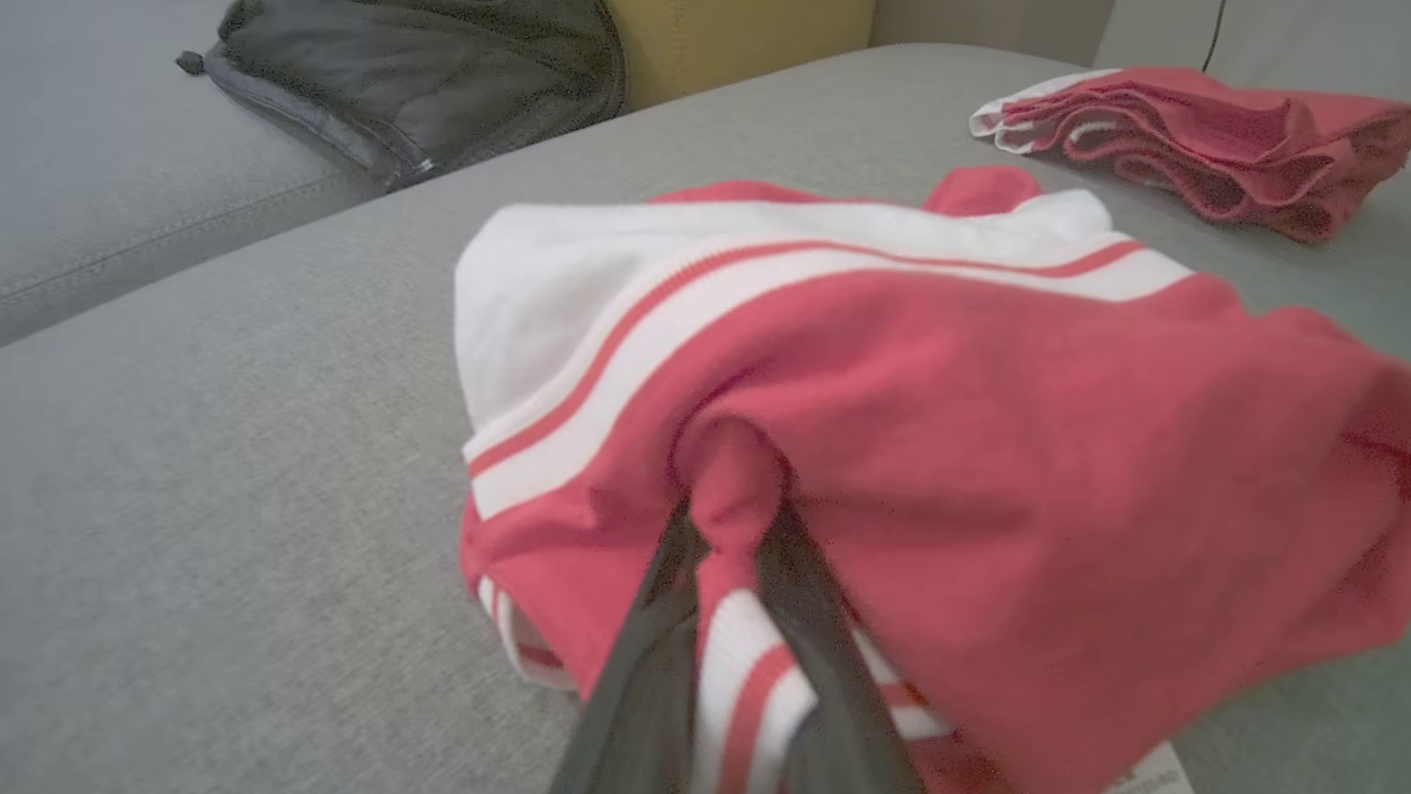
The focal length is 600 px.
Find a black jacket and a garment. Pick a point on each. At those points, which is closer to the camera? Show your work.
Black jacket: at (430, 83), depth ≈ 39.4 cm
Garment: at (1273, 159), depth ≈ 23.6 cm
Compare the depths: 23.6 < 39.4
Answer: garment
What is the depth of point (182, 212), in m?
0.365
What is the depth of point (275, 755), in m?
0.111
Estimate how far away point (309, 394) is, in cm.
17.7
